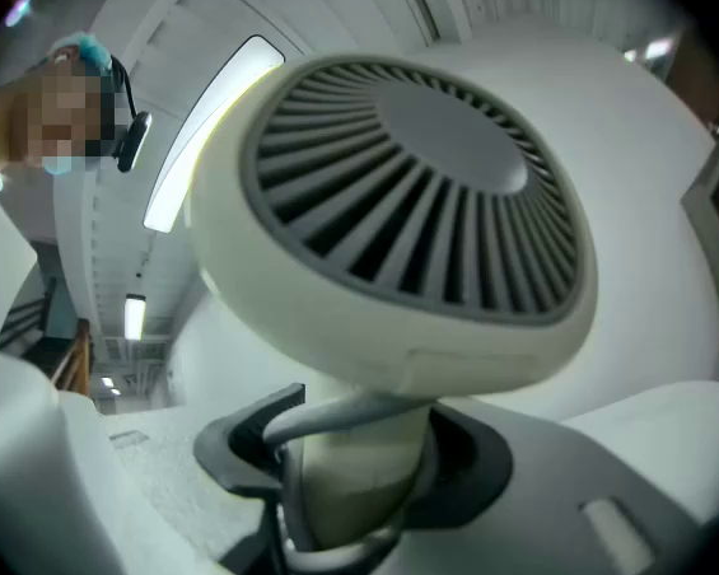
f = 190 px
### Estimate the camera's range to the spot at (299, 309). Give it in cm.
About 4 centimetres

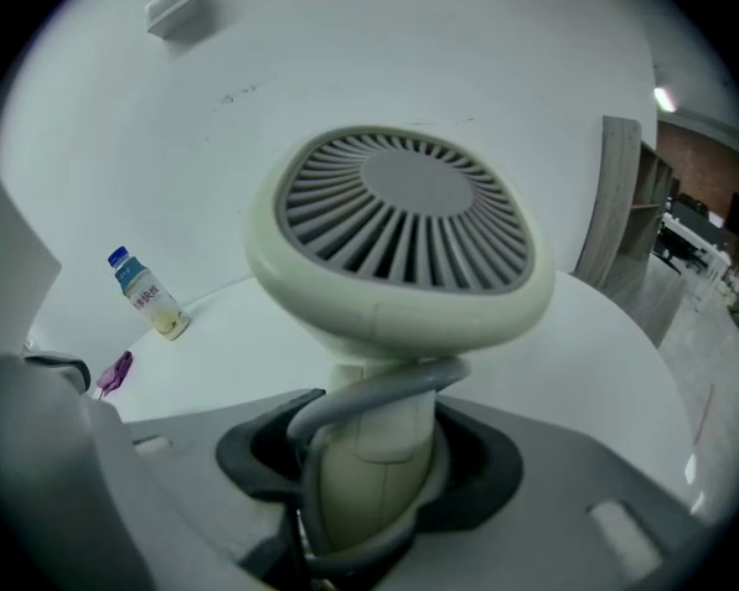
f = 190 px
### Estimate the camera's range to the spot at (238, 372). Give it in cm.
About 18 centimetres

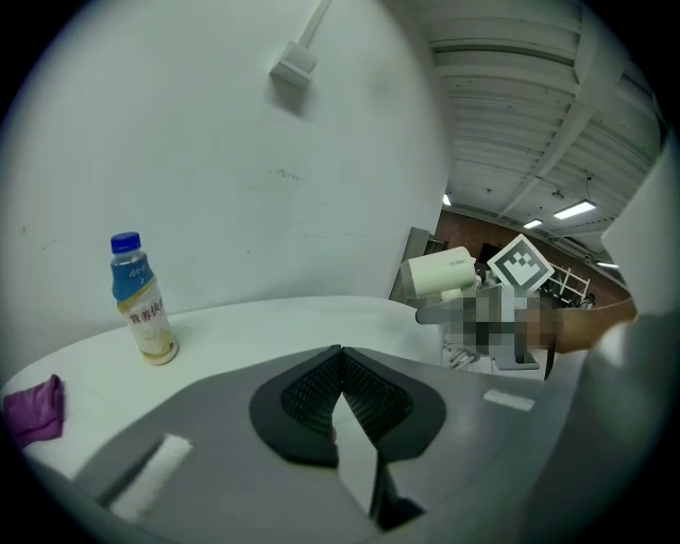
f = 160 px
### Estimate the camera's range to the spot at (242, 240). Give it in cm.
About 33 centimetres

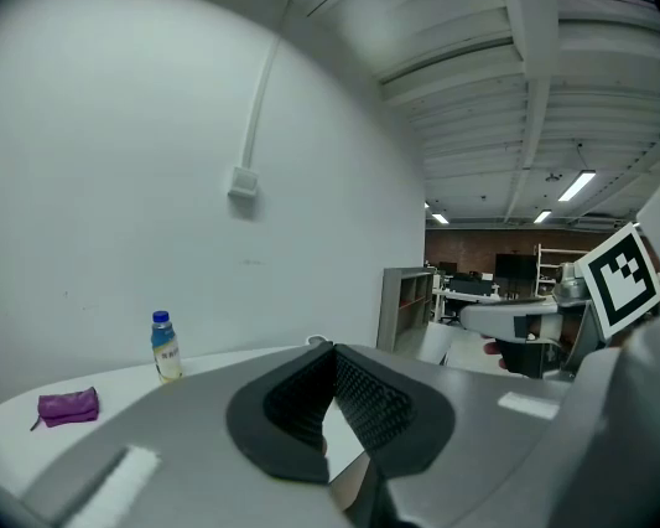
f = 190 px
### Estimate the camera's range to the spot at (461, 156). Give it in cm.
About 224 centimetres

